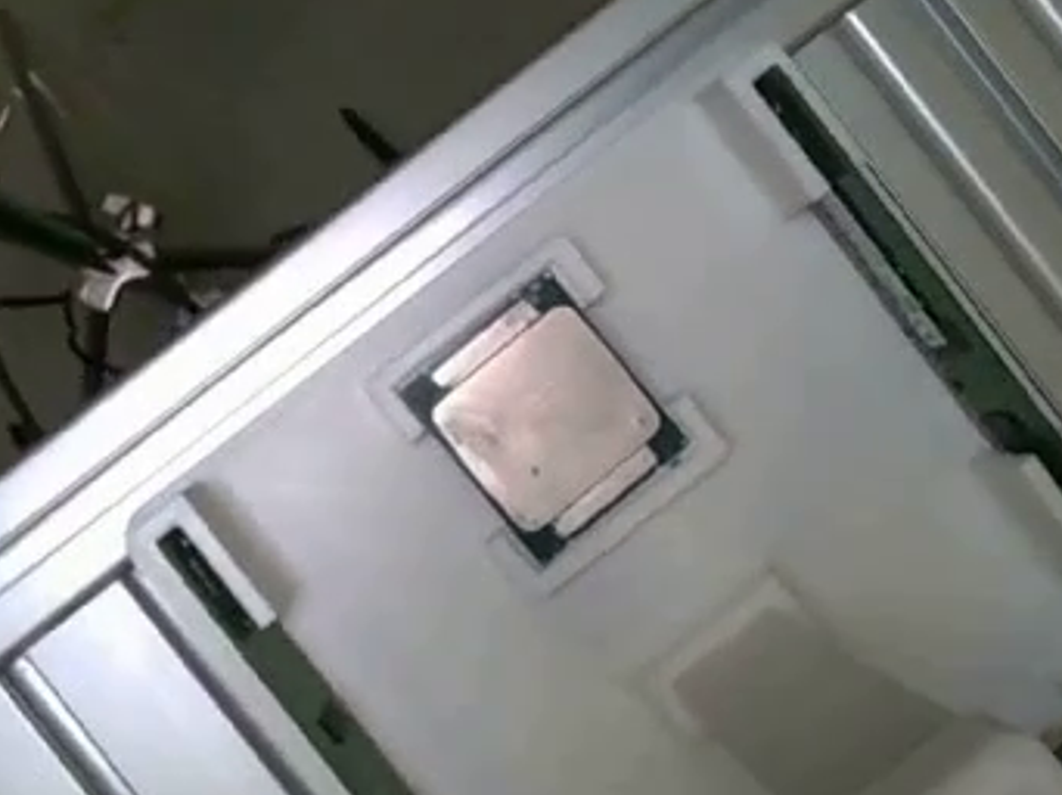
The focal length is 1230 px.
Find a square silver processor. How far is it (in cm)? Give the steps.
Location: (548, 420)
Edge pixels: (478, 337), (613, 499)
Size in the image = √((613 − 478)² + (499 − 337)²) = 211 px
Real size ≈ 4.8 cm
Distance = focal length × real size / size in the image = 1230 × 4.8 / 211 = 28.0 cm
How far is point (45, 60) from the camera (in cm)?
114.6
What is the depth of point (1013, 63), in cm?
29.8
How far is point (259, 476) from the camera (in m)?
0.293
